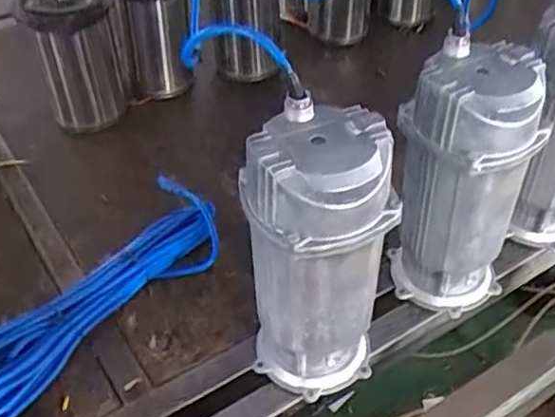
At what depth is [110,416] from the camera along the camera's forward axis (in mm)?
702

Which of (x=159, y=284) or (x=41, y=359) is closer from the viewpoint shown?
(x=41, y=359)

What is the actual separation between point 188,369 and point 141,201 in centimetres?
28.4

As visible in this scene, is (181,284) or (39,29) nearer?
(181,284)

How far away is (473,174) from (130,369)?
0.426 meters

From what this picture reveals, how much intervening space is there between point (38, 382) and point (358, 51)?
0.860 m

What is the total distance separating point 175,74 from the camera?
1.175 meters

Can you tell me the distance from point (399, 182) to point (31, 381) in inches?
17.96

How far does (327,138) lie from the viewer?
56.6cm

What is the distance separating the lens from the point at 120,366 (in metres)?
0.742

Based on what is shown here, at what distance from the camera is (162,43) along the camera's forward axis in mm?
1058

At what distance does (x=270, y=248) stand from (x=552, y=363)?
1.270 ft

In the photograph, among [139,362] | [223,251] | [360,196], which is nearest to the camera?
[360,196]

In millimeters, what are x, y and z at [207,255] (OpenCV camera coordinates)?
(-89, 60, 843)

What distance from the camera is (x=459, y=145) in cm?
64.4

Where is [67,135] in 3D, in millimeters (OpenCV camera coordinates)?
(-346, -121, 1105)

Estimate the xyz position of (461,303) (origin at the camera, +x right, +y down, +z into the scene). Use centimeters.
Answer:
(22.3, 11.5, 79.7)

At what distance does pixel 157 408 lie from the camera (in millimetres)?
713

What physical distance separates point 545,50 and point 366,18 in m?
0.580

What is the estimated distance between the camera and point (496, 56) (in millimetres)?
656

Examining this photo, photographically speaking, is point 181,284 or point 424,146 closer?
point 424,146

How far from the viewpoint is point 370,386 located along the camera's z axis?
5.573 feet

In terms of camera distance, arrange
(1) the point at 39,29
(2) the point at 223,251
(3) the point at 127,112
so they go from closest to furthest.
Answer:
(2) the point at 223,251, (1) the point at 39,29, (3) the point at 127,112
